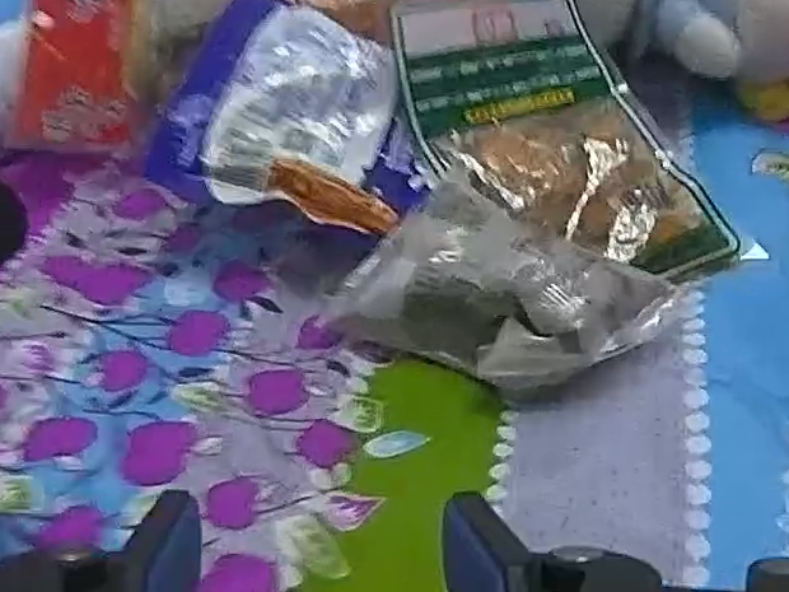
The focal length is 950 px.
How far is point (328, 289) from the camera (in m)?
0.339
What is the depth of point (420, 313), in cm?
30.2
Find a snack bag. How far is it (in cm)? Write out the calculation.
Location: (286, 106)
Endpoints: (182, 86), (406, 139)
Apparent size = √((406 − 182)² + (139 − 86)²) = 230 px
True size ≈ 8.8 cm
Depth = focal length × true size ÷ apparent size = 950 × 8.8 ÷ 230 = 36.3 cm
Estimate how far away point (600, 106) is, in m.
0.380
